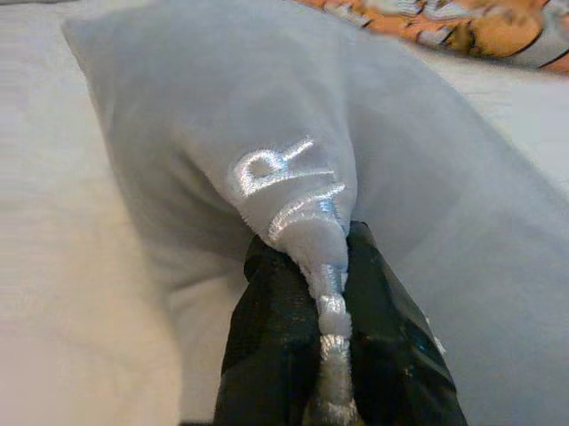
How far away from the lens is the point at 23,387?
0.673ft

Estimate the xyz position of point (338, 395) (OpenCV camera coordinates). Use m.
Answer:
(0.008, 0.030, 0.061)

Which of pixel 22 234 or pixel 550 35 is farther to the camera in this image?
pixel 550 35

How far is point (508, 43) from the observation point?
0.522 meters

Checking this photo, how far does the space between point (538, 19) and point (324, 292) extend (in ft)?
2.079

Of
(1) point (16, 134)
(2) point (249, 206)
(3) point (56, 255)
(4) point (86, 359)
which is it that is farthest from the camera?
(1) point (16, 134)

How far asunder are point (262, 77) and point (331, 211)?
0.209ft

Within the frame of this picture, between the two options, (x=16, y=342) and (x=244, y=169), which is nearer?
(x=244, y=169)

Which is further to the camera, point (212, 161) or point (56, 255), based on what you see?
point (56, 255)

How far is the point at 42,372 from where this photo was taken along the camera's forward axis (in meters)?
0.211

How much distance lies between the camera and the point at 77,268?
0.868 feet

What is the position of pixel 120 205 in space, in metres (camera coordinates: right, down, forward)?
(-0.146, -0.008, 0.314)

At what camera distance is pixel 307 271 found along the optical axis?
0.065 meters

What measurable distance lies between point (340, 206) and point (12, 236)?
314 mm

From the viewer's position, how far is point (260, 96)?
10.7 cm

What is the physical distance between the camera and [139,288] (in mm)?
249

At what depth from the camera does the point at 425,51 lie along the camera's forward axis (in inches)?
22.14

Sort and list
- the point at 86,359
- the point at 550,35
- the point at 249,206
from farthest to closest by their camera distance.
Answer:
the point at 550,35 > the point at 86,359 > the point at 249,206

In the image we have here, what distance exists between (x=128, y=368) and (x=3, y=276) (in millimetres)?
129

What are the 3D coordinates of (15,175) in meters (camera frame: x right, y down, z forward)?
(-0.262, -0.038, 0.346)

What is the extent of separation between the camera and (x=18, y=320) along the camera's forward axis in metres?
0.235

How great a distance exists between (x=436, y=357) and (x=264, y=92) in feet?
0.274

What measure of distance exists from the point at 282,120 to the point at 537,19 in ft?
1.957
